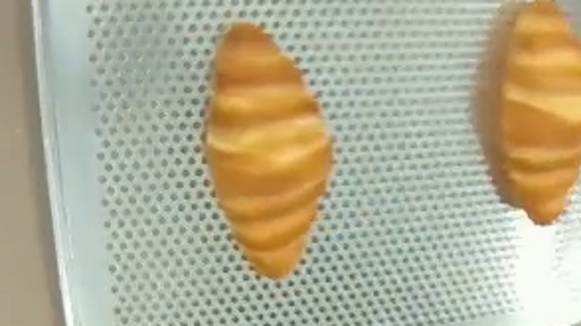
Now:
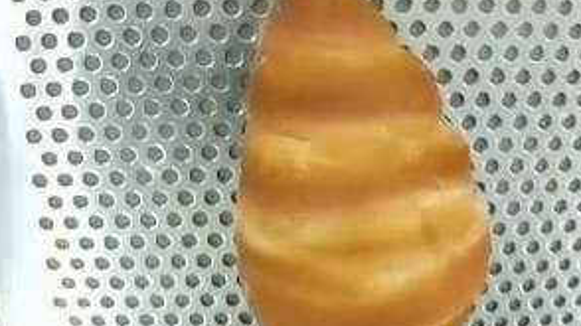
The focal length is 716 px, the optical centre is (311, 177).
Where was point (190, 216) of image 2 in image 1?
[179, 148]
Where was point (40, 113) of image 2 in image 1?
[100, 96]
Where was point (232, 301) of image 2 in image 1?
[200, 196]
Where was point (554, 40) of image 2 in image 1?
[359, 51]
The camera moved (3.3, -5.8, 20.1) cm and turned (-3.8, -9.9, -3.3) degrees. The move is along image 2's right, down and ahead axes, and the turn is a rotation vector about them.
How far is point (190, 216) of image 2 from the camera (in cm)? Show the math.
Match in image 1: (179, 148)
Lens distortion: small
With the camera's turn undone = (179, 148) rotated by (3.8, 9.9, 3.3) degrees = (307, 97)
Parallax in y = 97 - 216 = -119 px
Pixels from centre = 97 - 177 = -80 px
Depth = (focal length · move down - pixels from centre · move ahead) / parallax = (716 · (-5.8) - (-80) · 20.1) / (-119) = (-4152.8 - (-1608)) / (-119) = -2544.8 / (-119) = 21.4 cm
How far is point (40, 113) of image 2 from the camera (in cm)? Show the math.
Match in image 1: (100, 96)
Lens distortion: too large to triangulate
Depth by eye ≈ 20.0 cm
